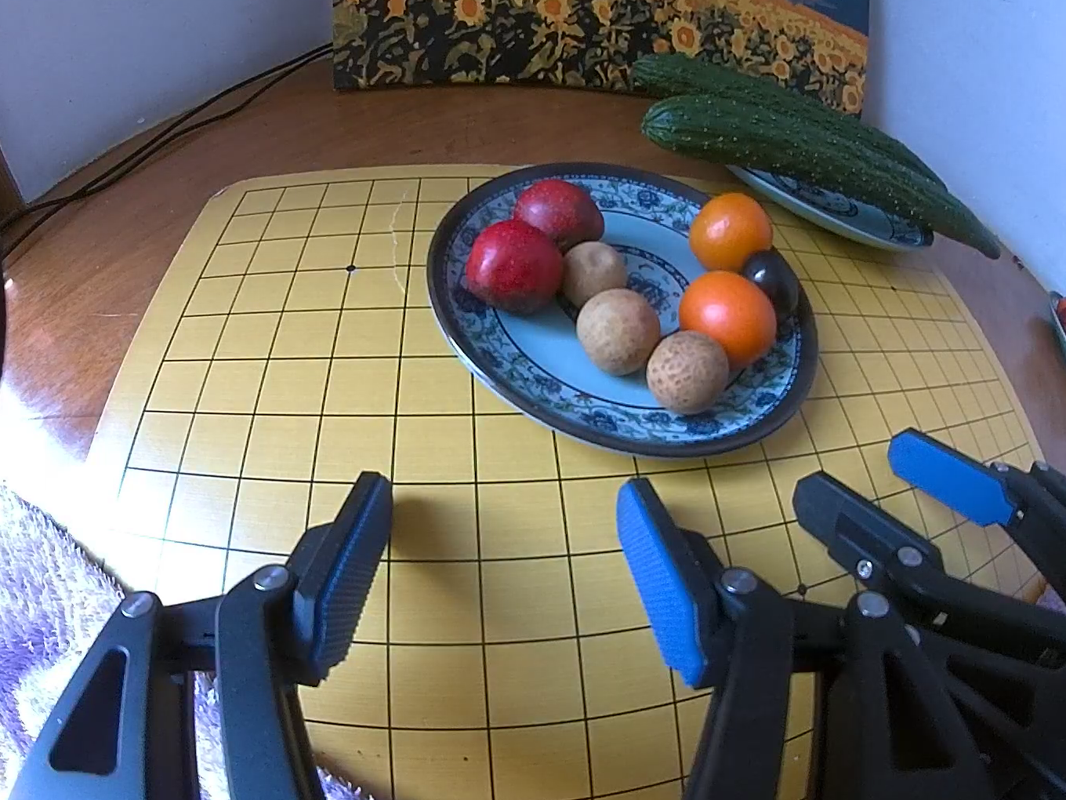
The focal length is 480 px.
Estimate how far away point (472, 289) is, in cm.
15.0
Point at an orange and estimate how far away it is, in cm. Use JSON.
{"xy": [719, 304], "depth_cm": 13.7}
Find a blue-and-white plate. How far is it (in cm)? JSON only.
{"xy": [532, 361], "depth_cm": 15.0}
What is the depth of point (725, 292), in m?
0.138
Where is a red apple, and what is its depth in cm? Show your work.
Location: (515, 262)
Edge pixels: (472, 245), (557, 288)
Span in pixels = √((557 − 472)² + (288 − 245)²) = 95 px
Actual span ≈ 3.0 cm
Depth = focal length × actual span / span in pixels = 480 × 3.0 / 95 = 15.2 cm
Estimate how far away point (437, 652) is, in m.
0.100
